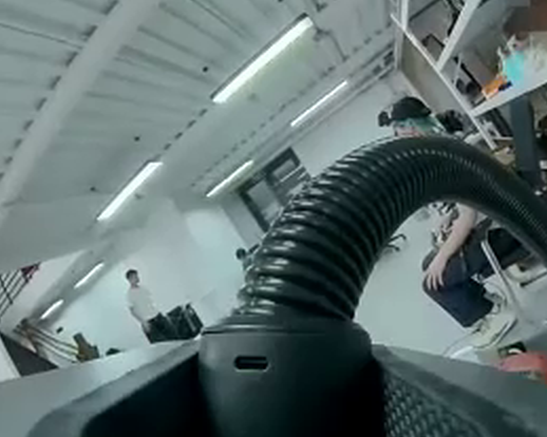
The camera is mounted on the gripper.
**Question:** The surface at 96,138 is less than 20 feet from camera, true?
**Answer:** yes

**Question:** How far is it from the surface at 30,58 over to the red vacuum cleaner near 541,364? A rough figure will do.
**Answer:** about 10 feet

**Question:** Find the depth of the surface at 324,36. A rough figure will do.
**Answer:** about 10 feet

**Question:** Say the depth of the surface at 30,58. A rough figure will do.
**Answer:** about 6 feet

